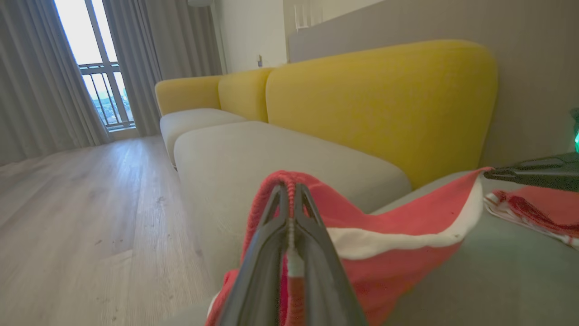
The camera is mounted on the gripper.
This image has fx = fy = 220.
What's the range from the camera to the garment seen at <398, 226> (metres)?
0.235
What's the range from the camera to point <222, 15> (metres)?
2.632
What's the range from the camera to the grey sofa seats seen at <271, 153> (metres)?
0.750
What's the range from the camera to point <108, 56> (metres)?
2.676
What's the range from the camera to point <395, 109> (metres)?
0.680
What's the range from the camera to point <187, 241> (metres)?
0.928
